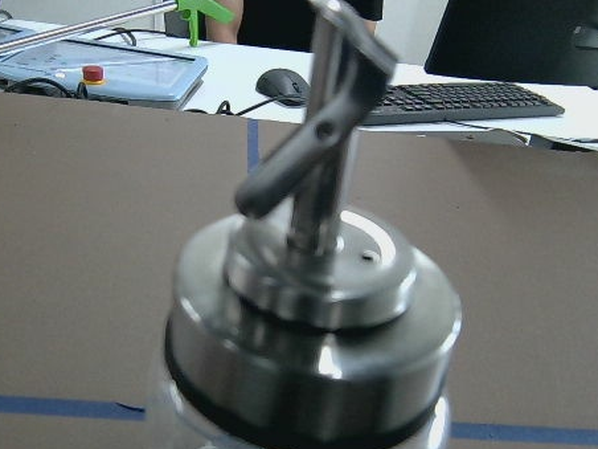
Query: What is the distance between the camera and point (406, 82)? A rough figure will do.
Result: 46 inches
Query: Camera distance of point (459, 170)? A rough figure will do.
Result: 24 inches
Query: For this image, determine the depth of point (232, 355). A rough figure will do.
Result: 4 inches
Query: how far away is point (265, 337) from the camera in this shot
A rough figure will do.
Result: 4 inches
